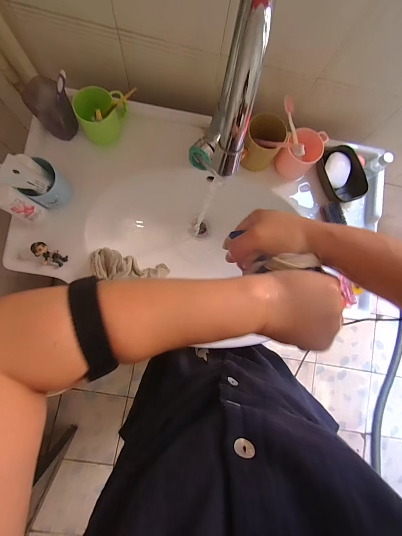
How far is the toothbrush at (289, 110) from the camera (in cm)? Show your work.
Opposite edges: (289, 97), (298, 157)
Real size parallel to the image plane ≈ 12.3 cm
Size in pixels = √((298 − 289)² + (157 − 97)²) = 61 px
Focal length ≈ 260 px
Depth = focal length × real size ÷ size in pixels = 260 × 12.3 ÷ 61 = 52.4 cm
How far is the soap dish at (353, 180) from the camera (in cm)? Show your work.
Opposite edges: (331, 147), (350, 202)
Real size parallel to the image plane ≈ 13.4 cm
Size in pixels = √((350 − 331)² + (202 − 147)²) = 58 px
Depth = focal length × real size ÷ size in pixels = 260 × 13.4 ÷ 58 = 60.1 cm
